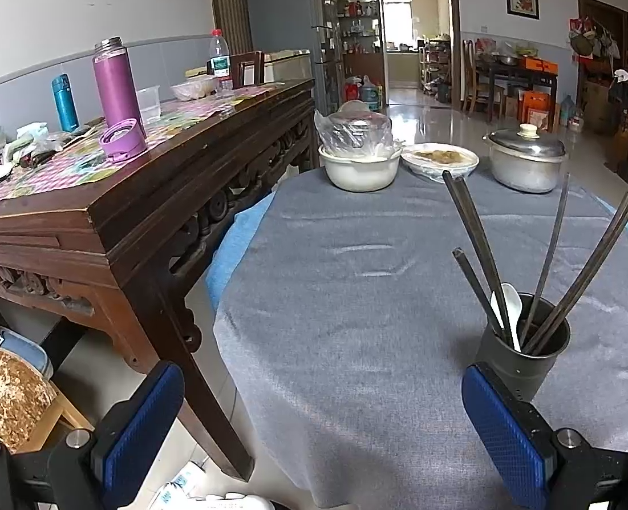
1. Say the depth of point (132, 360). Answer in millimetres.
492
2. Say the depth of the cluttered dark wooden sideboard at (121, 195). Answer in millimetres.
365
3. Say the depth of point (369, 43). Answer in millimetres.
4192
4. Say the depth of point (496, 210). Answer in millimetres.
620
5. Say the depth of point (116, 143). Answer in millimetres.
416
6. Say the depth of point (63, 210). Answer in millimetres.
324
